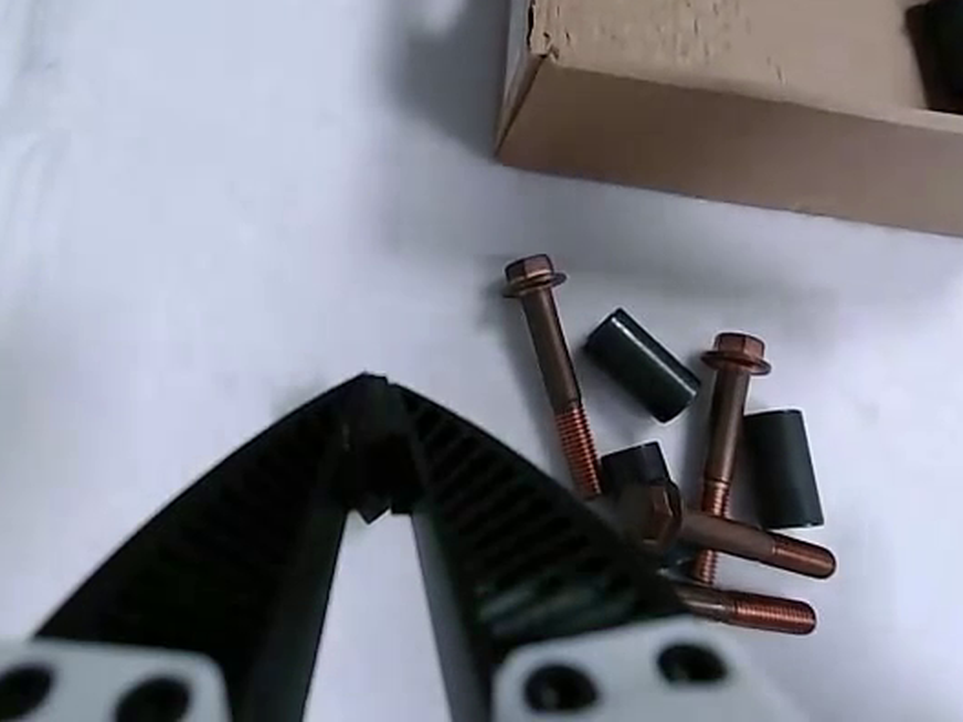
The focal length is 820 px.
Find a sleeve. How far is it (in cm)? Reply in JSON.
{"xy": [640, 362], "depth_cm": 24.8}
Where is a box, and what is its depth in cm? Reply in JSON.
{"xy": [722, 136], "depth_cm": 23.9}
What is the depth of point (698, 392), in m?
0.261
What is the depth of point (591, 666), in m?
0.074
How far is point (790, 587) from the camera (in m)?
0.244
